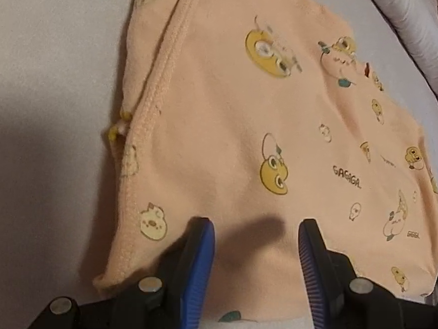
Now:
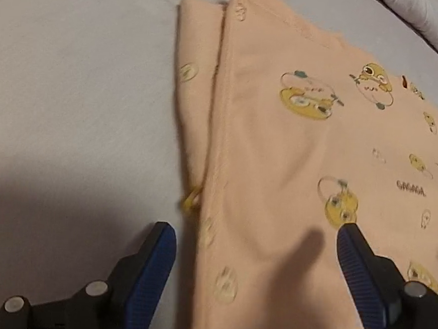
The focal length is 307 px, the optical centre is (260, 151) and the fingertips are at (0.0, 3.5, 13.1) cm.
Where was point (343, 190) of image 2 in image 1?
[277, 155]
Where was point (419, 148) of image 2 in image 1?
[370, 138]
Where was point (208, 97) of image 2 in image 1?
[159, 27]
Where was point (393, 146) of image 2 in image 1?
[343, 127]
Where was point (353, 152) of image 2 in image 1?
[301, 121]
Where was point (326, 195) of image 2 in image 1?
[266, 153]
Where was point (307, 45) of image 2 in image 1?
[280, 2]
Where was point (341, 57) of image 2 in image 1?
[315, 22]
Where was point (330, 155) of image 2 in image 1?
[277, 115]
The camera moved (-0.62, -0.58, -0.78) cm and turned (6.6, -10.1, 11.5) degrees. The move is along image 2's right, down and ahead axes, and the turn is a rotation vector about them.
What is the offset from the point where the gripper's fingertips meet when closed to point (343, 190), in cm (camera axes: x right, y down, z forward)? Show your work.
Same point in image 1: (277, 155)
Lens distortion: small
With the camera's turn undone = (277, 155) rotated by (-6.6, 10.1, -11.5) degrees = (337, 182)
Disparity in y = 182 - 190 = -8 px, too small to triangulate
Depth: about 15.3 cm
Right of the camera = (x - centre x) * depth / focal length = (343 - 260) * 15.3 / 307 = 4.1 cm
Down from the camera = (y - centre y) * depth / focal length = (190 - 151) * 15.3 / 307 = 1.9 cm
From the fingertips = (right, down, depth) - fingertips = (4.1, 1.9, 15.3) - (0.0, 3.5, 13.1) = (4.1, -1.6, 2.2) cm
Between the fingers? no
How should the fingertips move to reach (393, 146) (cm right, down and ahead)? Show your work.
Same point in image 1: (343, 127)
Lens distortion: too large to triangulate
Depth: about 19.7 cm
Right of the camera: about 9.1 cm
Down from the camera: about -0.3 cm
From the fingertips = (right, down, depth) - fingertips = (9.1, -0.3, 19.7) - (0.0, 3.5, 13.1) = (9.1, -3.8, 6.6) cm
Between the fingers? no
